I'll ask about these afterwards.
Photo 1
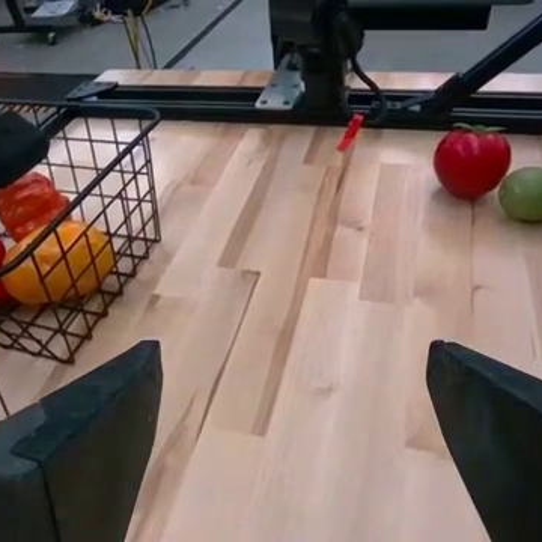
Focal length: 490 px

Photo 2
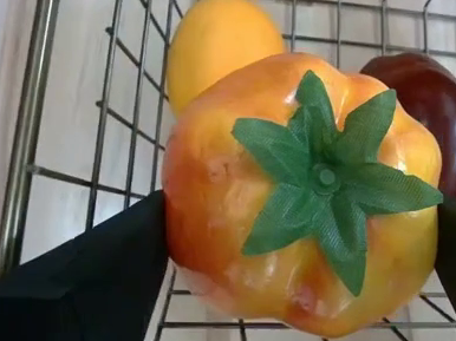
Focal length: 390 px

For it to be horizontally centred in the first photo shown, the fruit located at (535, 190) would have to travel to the left.
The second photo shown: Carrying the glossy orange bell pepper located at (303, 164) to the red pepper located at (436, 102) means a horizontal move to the right in the frame.
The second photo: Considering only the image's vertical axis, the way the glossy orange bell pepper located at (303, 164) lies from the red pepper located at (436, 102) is down.
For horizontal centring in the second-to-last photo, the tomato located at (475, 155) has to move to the left.
